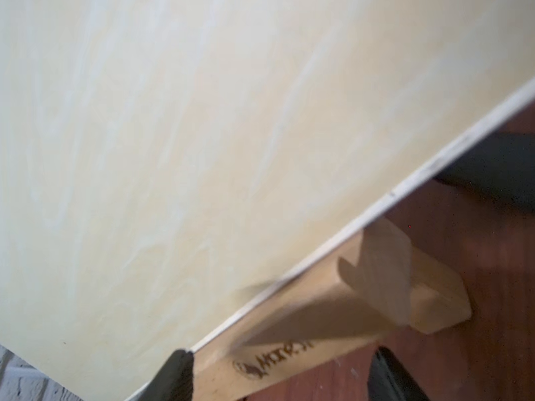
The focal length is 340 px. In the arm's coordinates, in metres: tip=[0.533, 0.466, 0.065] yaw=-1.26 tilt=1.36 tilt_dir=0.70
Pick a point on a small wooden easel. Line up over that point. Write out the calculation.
Small wooden easel: pixel (314, 323)
Spot straight below the gripper: (292, 370)
Offset right in the picture: about 0.018 m
Offset up in the picture: about 0.007 m
Picture right, in the arm's axes = (cos(yaw), sin(yaw)) = (cos(-1.26), sin(-1.26)) = (0.306, -0.952)
Picture up, in the arm's axes = (-sin(yaw), cos(yaw)) = (0.952, 0.306)
Move = offset right * picture right + offset up * picture up = 0.018 * (0.306, -0.952) + 0.007 * (0.952, 0.306) = (0.012, -0.015) m
Goal = tip + move = (0.533, 0.466) + (0.012, -0.015) = (0.545, 0.451) m
Distance to move = sqrt(0.012^2 + (-0.015)^2) = 0.019 m
Lined up to begin with (within 0.02 m)? 0.019 < 0.02, so yes
